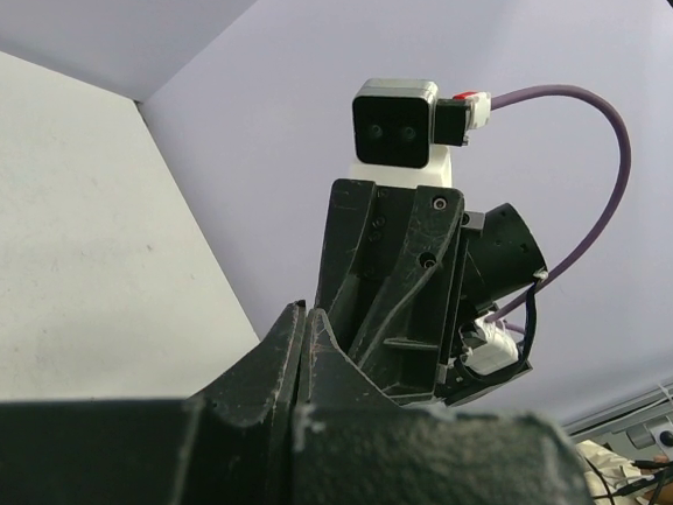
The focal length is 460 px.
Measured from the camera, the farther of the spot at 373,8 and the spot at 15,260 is the spot at 373,8.
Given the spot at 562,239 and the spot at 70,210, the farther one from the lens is the spot at 562,239.
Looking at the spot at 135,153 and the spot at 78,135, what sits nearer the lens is the spot at 78,135.
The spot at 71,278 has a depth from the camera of 62 centimeters.
